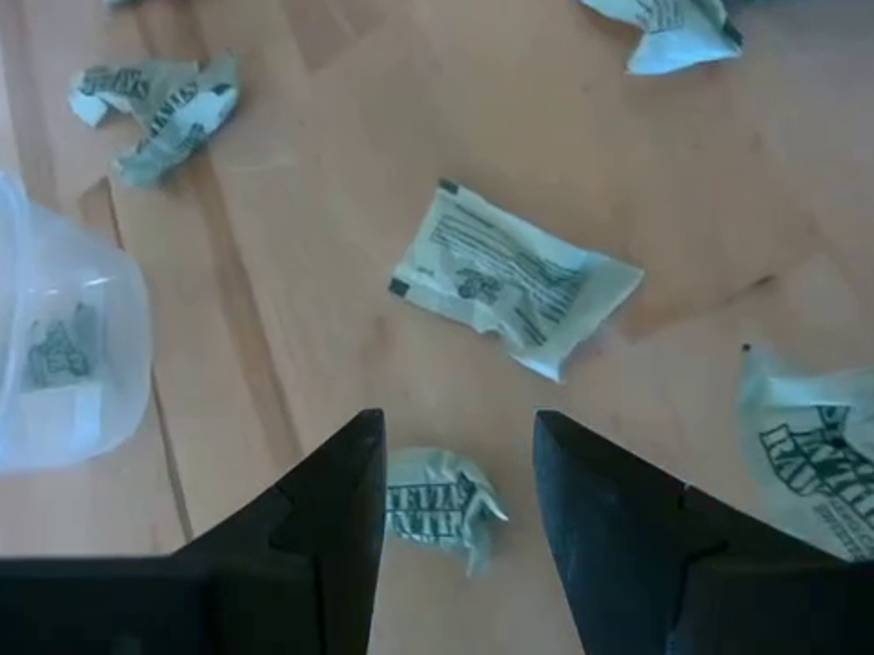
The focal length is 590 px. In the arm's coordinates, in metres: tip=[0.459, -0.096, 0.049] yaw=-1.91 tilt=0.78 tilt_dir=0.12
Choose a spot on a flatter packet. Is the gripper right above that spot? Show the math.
Flatter packet: pixel (512, 279)
Where the gripper would land: (507, 455)
Offset right in the picture ~ 0.006 m
Offset up in the picture ~ 0.040 m
Picture right, in the arm's axes = (cos(yaw), sin(yaw)) = (cos(-1.91), sin(-1.91)) = (-0.333, -0.943)
Picture up, in the arm's axes = (-sin(yaw), cos(yaw)) = (0.943, -0.333)
Move = offset right * picture right + offset up * picture up = 0.006 * (-0.333, -0.943) + 0.040 * (0.943, -0.333) = (0.036, -0.019) m
New position = tip + move = (0.459, -0.096) + (0.036, -0.019) = (0.495, -0.115) m
Length of the move = sqrt(0.036**2 + (-0.019)**2) = 0.041 m
Lined up (within 0.02 m)? 0.041 >= 0.02, so no
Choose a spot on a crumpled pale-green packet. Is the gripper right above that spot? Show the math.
Crumpled pale-green packet: pixel (436, 510)
Where the gripper would land: (507, 455)
Offset right in the picture ~ -0.016 m
Offset up in the picture ~ -0.012 m
Picture right, in the arm's axes = (cos(yaw), sin(yaw)) = (cos(-1.91), sin(-1.91)) = (-0.333, -0.943)
Picture up, in the arm's axes = (-sin(yaw), cos(yaw)) = (0.943, -0.333)
Move = offset right * picture right + offset up * picture up = -0.016 * (-0.333, -0.943) + (-0.012) * (0.943, -0.333) = (-0.006, 0.019) m
New position = tip + move = (0.459, -0.096) + (-0.006, 0.019) = (0.453, -0.077) m
Length of the move = sqrt((-0.006)**2 + 0.019**2) = 0.01992 m
Lined up (within 0.02 m)? 0.01992 < 0.02, so yes
